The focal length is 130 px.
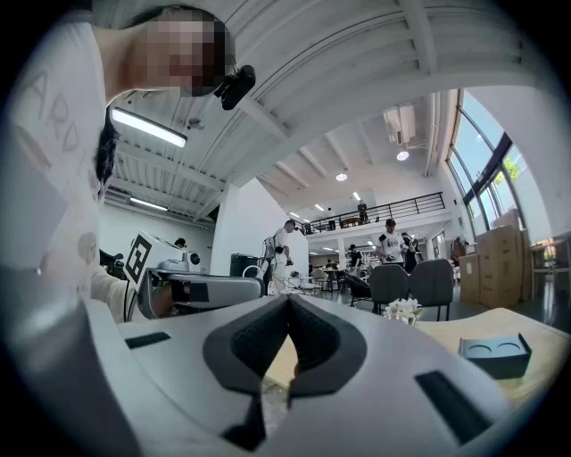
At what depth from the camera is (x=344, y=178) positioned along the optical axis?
18.665 feet

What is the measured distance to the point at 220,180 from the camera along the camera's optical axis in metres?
2.83

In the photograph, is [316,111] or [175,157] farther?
[175,157]

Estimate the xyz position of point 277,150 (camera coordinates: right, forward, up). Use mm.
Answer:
(-162, 1779, 1117)

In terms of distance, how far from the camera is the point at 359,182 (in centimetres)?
633.2

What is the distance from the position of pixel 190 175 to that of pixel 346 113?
2.98 m

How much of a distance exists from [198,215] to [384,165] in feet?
27.01

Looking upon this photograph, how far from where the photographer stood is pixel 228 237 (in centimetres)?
245.7

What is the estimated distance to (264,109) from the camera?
131.8cm

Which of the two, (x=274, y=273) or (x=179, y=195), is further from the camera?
(x=179, y=195)

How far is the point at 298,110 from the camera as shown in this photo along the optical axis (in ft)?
4.51

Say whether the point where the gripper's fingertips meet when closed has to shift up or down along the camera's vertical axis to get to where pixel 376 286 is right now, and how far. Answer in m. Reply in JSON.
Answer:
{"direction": "down", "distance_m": 0.571}

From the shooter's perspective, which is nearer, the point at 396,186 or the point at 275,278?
the point at 275,278

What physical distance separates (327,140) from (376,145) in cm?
210.8

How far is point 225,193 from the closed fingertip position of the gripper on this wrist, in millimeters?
2951

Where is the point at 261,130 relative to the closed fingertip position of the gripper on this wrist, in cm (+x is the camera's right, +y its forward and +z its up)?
(-37.4, 157.5, 145.7)

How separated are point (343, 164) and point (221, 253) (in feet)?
21.63

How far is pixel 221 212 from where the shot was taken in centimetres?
252.0

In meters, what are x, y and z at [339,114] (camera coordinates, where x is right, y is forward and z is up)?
(0.587, 1.229, 1.306)

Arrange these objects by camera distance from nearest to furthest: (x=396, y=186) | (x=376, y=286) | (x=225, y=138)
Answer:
(x=376, y=286) < (x=225, y=138) < (x=396, y=186)

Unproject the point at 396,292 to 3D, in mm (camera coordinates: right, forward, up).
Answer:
(1114, 1095, -661)

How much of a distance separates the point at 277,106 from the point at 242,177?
4.515ft

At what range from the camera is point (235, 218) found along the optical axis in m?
2.63

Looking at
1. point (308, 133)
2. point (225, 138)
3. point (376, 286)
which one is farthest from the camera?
point (225, 138)

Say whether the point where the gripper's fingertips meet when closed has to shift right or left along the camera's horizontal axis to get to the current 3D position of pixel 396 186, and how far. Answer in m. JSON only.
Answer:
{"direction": "right", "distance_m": 4.880}

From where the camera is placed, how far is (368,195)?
21.923 feet

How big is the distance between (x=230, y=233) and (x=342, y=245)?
5.45 meters
